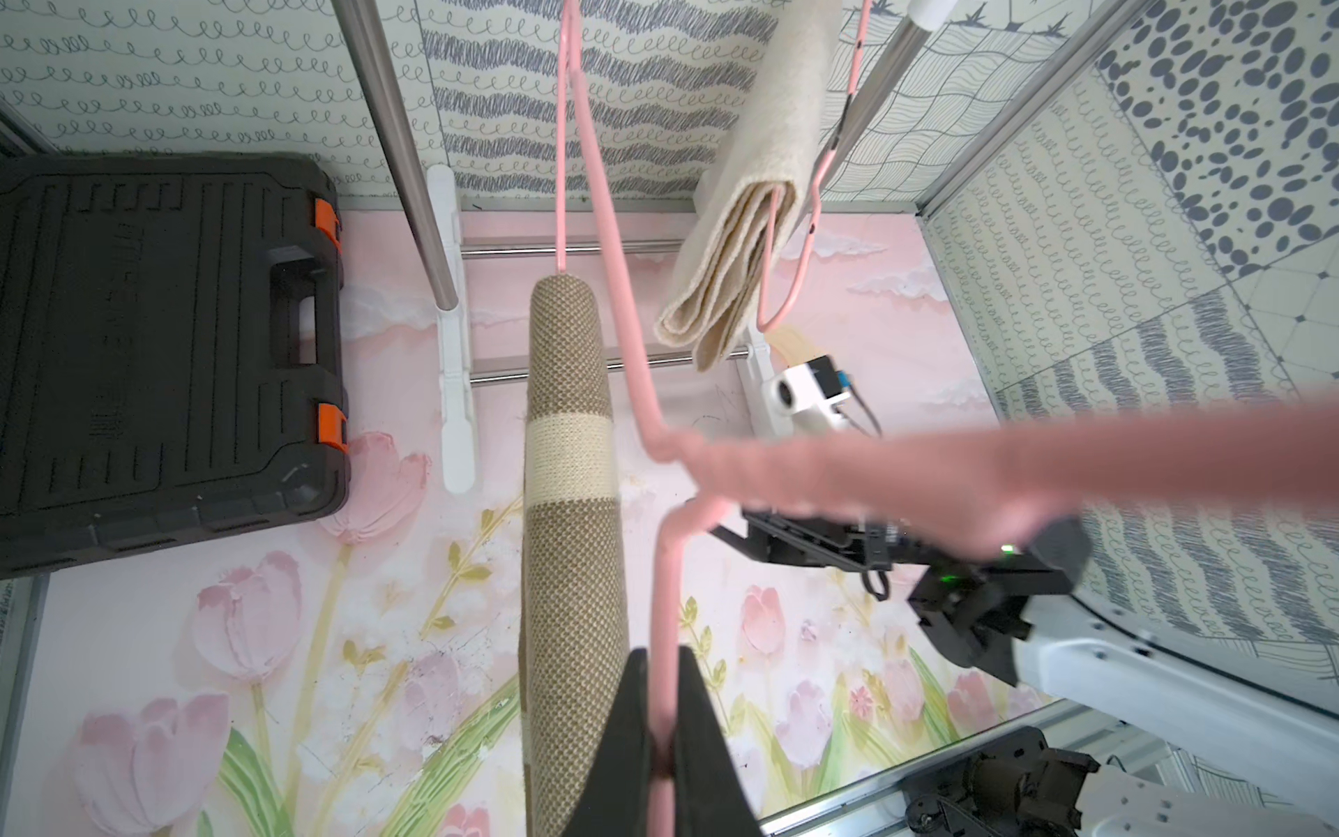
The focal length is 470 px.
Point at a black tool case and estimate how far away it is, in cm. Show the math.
Pixel: (160, 347)
Opposite edges: (175, 155), (175, 546)
Span in the image = 546 − 155 = 391 px
True span ≈ 37.0 cm
Distance = focal length × true span / span in the image = 470 × 37.0 / 391 = 44.5 cm
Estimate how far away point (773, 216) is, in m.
0.330
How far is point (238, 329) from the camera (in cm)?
43.8
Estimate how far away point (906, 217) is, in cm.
82.6
